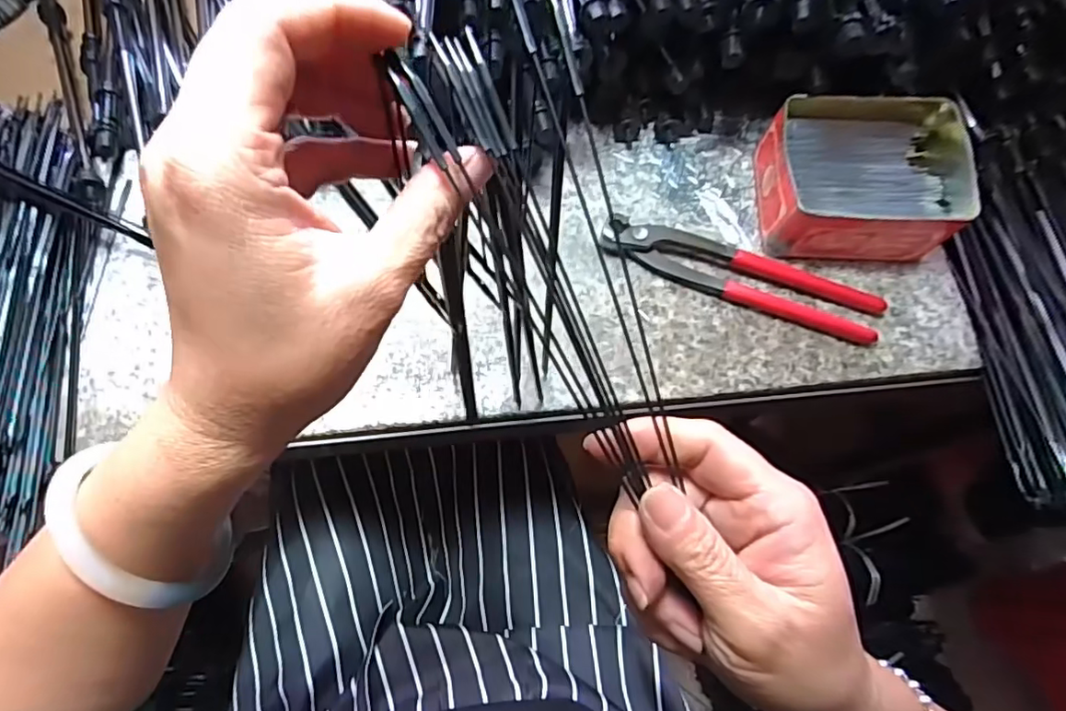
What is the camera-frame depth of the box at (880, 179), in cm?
39.6
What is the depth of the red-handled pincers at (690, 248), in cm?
40.5
